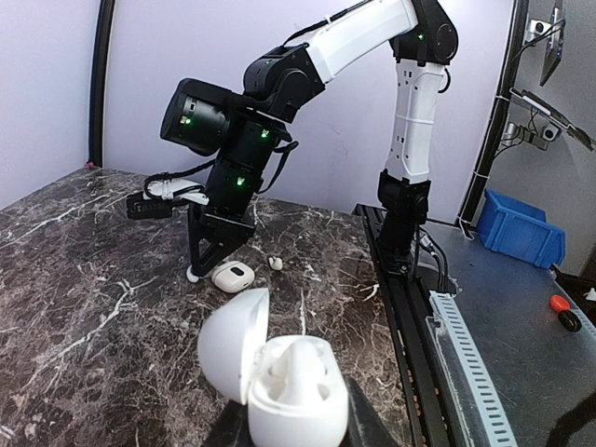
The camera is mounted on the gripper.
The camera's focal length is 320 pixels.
Q1. Given the point at (507, 211) and the point at (12, 260), return the one farther from the camera.
[1] the point at (12, 260)
[2] the point at (507, 211)
A1. 2

Q2. I need to know: is the point at (274, 374) nearer the camera than the point at (102, 374) is?
[1] No
[2] Yes
A2. 2

Q3. Estimate, in the real 3D scene, the distance from the point at (102, 374) to the point at (517, 380).
[1] 48 cm
[2] 85 cm
[3] 272 cm
[4] 152 cm
A3. 1

Q4. Please report the distance between the lens and the point at (517, 380).
[1] 30 cm
[2] 49 cm
A4. 1

